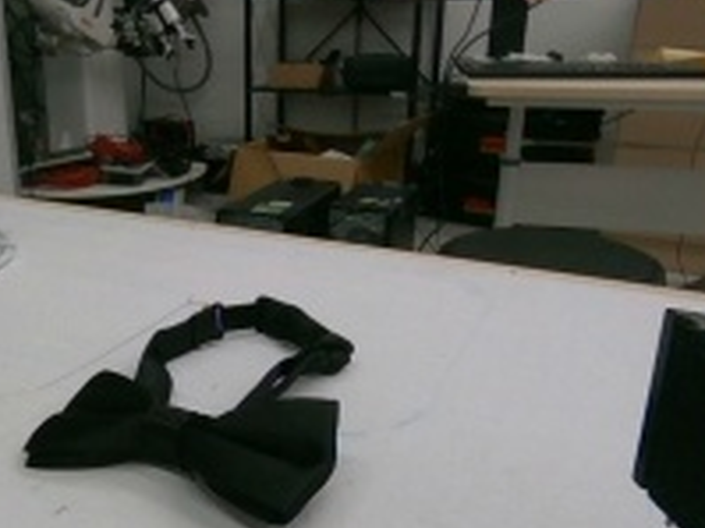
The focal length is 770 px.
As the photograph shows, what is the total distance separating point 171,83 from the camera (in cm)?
349.0

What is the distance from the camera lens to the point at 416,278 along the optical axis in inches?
16.34

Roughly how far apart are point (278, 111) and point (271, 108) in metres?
0.08

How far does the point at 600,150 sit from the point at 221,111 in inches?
65.76

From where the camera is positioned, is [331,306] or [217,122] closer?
[331,306]

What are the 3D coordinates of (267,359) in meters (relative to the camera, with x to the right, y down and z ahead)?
(-0.035, 0.039, 0.311)

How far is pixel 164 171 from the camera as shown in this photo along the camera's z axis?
122.01 inches

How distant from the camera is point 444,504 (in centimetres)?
22.6

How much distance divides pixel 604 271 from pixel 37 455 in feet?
3.40

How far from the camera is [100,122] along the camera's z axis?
3.15m

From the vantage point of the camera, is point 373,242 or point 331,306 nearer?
point 331,306

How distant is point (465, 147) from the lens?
2.87 m

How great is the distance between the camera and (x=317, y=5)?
3326mm

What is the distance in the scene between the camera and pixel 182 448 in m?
0.22

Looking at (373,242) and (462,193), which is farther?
(462,193)

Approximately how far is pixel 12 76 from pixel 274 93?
3.828ft

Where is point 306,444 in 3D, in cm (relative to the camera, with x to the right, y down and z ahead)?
(-1.3, 5.1, 21.6)

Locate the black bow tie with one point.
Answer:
[210, 423]
